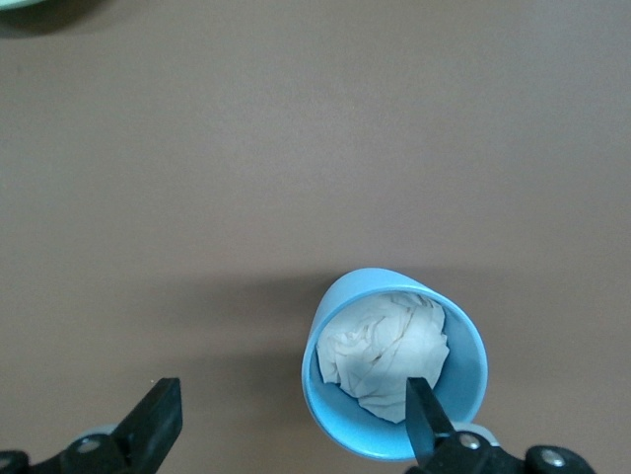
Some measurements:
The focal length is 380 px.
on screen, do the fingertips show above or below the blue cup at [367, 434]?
In the picture, the fingertips are above the blue cup at [367, 434].
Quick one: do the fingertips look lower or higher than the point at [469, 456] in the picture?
The fingertips are higher in the picture.
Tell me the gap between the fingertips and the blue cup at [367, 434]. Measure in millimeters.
The fingertips are 45 millimeters from the blue cup at [367, 434].
